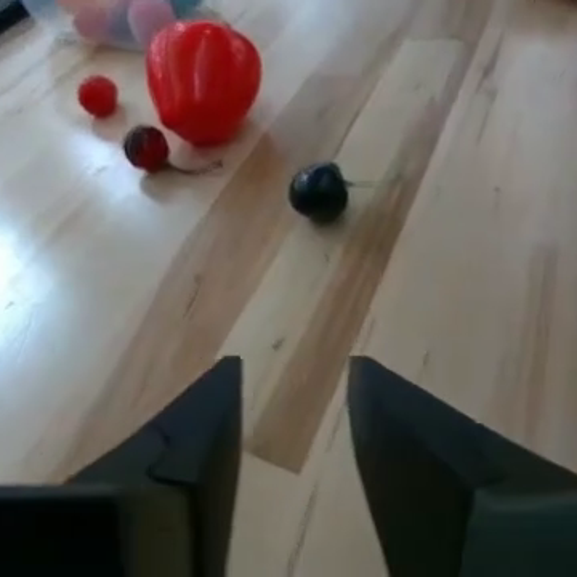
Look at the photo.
- Which way must you shift to be aligned with the pepper at (202, 79): left or right?
= left
- What depth does the camera see the pepper at (202, 79) at in inches? Leave out the unit.
= 9.8
